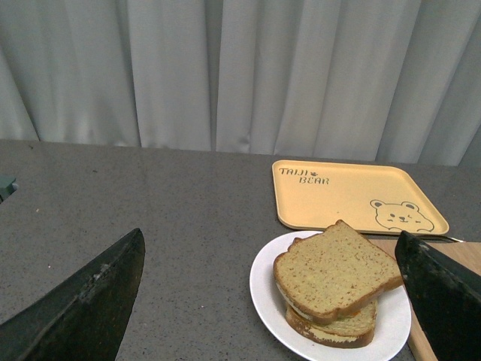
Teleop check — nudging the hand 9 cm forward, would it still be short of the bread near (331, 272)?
yes

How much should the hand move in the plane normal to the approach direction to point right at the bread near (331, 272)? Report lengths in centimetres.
right: 10.1 cm, then down: 20.5 cm

